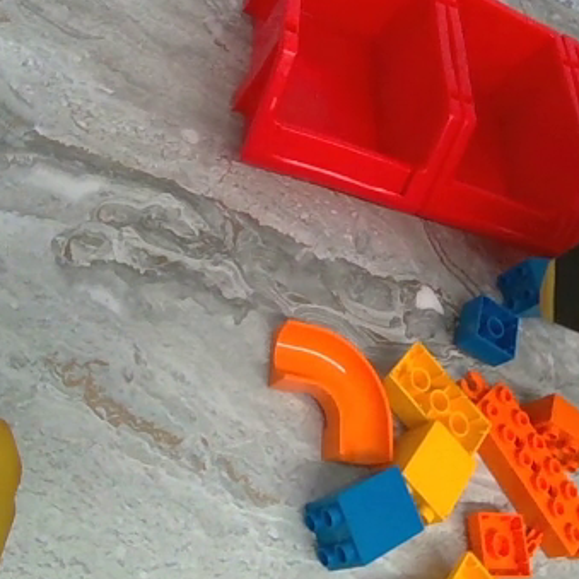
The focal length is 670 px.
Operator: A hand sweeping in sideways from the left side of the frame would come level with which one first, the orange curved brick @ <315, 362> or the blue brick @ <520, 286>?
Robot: the orange curved brick
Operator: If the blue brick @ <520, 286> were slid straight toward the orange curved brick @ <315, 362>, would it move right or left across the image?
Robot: left
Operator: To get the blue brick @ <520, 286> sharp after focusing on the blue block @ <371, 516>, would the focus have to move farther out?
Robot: yes
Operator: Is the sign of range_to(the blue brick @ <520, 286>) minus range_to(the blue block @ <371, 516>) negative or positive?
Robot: positive
